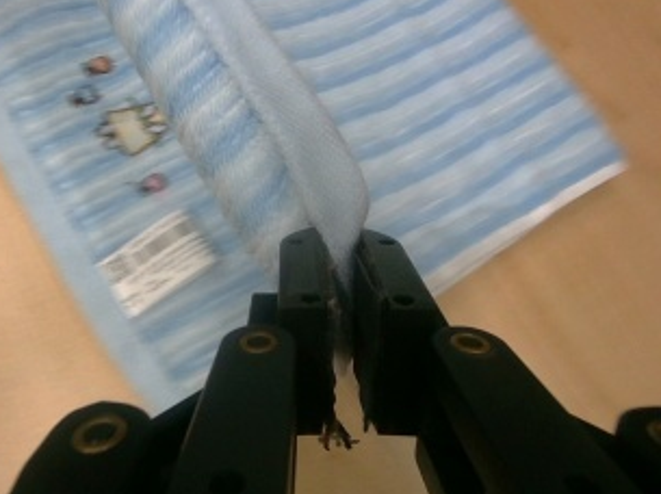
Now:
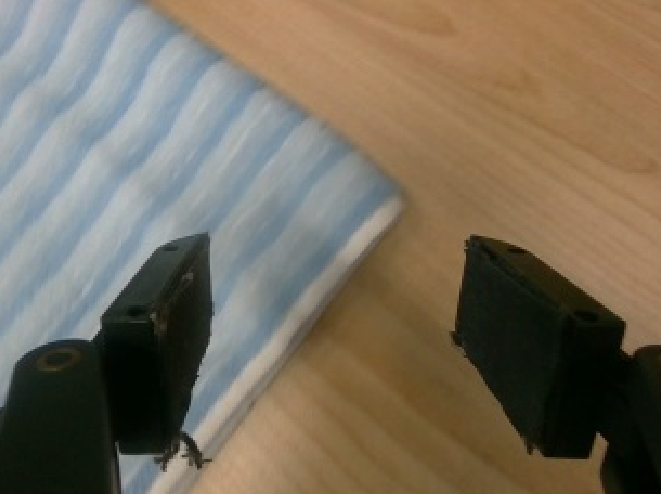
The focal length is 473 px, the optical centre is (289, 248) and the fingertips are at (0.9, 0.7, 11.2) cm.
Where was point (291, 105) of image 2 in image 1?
[572, 80]
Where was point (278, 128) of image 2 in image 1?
[558, 92]
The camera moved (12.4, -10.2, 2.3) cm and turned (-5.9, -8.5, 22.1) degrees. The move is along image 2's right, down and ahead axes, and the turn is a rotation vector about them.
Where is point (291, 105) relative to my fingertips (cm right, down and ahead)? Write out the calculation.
In image 1: (572, 80)
Lens distortion: small
Without the rotation = (572, 80) rotated by (5.9, 8.5, -22.1) degrees = (584, -123)
Parallax in x = 584 − 291 = 293 px
Pixels from centre = 584 − 289 = 295 px
Depth = (focal length × move right − pixels from centre × move ahead) / parallax = (473 × 12.4 − 295 × 2.3) / 293 = (5865.2 − 678.5) / 293 = 5186.7 / 293 = 17.7 cm
Right of the camera = (x − centre x) × depth / focal length = (291 − 289) × 17.7 / 473 = 0.1 cm
Down from the camera = (y − centre y) × depth / focal length = (105 − 248) × 17.7 / 473 = -5.4 cm
From the fingertips = (right, down, depth) − fingertips = (0.1, -5.4, 17.7) − (0.9, 0.7, 11.2) = (-0.8, -6.1, 6.5) cm
Would closing now pinch that exact spot? no
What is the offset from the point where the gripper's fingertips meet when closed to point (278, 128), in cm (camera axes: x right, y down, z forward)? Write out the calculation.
In image 1: (558, 92)
Lens distortion: small
Without the rotation = (558, 92) rotated by (5.9, 8.5, -22.1) degrees = (572, -101)
Parallax in x = 572 − 278 = 294 px
Pixels from centre = 572 − 289 = 283 px
Depth = (focal length × move right − pixels from centre × move ahead) / parallax = (473 × 12.4 − 283 × 2.3) / 294 = (5865.2 − 650.9) / 294 = 5214.3 / 294 = 17.7 cm
Right of the camera = (x − centre x) × depth / focal length = (278 − 289) × 17.7 / 473 = -0.4 cm
Down from the camera = (y − centre y) × depth / focal length = (128 − 248) × 17.7 / 473 = -4.5 cm
From the fingertips = (right, down, depth) − fingertips = (-0.4, -4.5, 17.7) − (0.9, 0.7, 11.2) = (-1.3, -5.2, 6.5) cm
Would closing now pinch that exact spot? no
